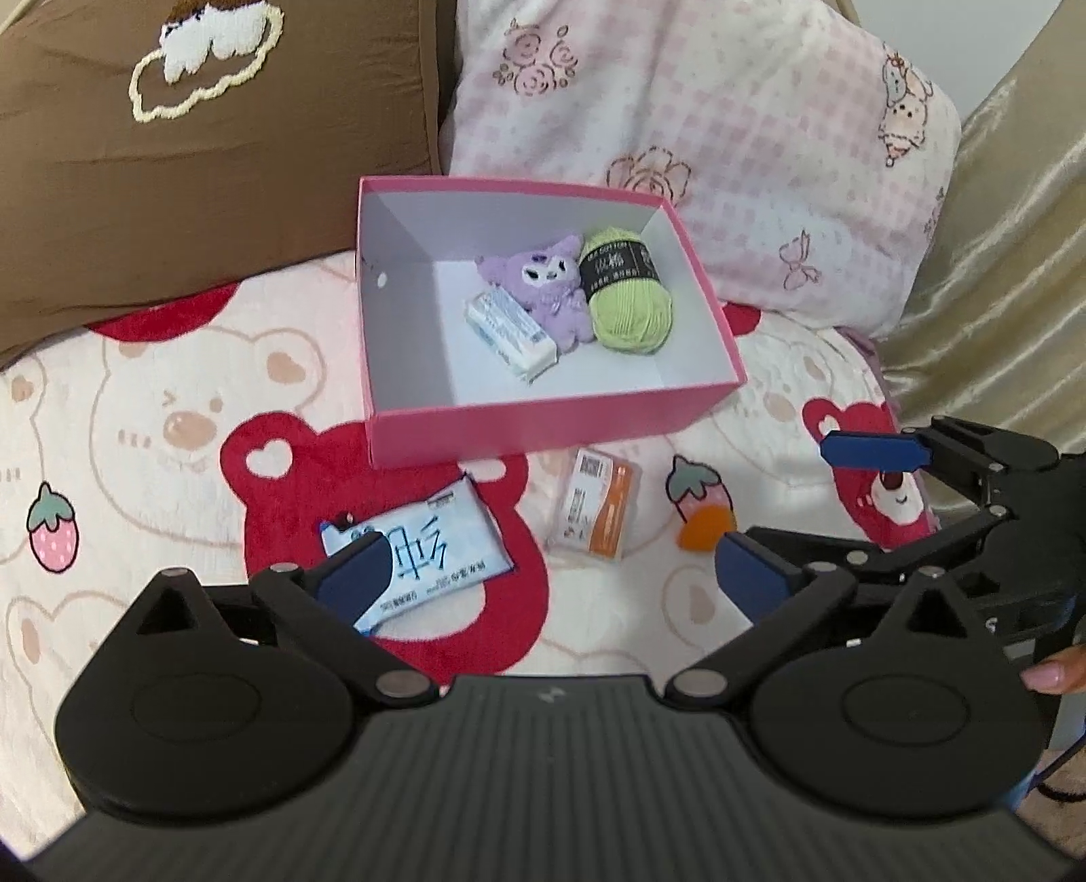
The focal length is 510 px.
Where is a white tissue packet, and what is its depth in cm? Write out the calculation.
Location: (446, 540)
Opposite edges: (399, 507), (434, 597)
Size in pixels = sqrt((434 - 399)**2 + (597 - 507)**2) = 97 px
Real size ~ 6.8 cm
Depth = focal length * real size / size in pixels = 510 * 6.8 / 97 = 35.8 cm
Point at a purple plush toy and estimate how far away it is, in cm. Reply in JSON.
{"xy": [541, 280], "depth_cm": 44.9}
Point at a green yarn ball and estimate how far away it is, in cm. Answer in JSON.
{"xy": [631, 311], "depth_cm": 43.4}
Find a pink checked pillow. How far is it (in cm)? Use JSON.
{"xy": [801, 148], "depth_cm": 43.4}
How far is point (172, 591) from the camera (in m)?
0.072
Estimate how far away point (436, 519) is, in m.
0.353
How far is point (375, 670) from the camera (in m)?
0.062
